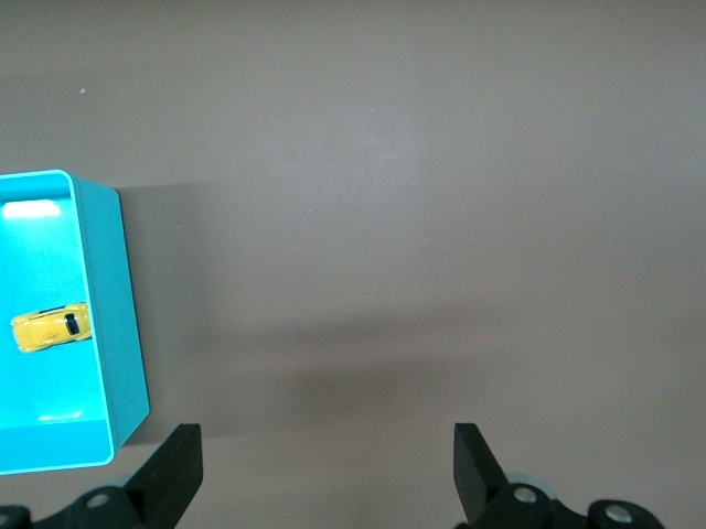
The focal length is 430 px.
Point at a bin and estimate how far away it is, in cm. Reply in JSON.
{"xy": [119, 331], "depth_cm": 50.2}
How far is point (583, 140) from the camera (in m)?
0.525
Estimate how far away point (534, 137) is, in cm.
52.5
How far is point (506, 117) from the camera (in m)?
0.523
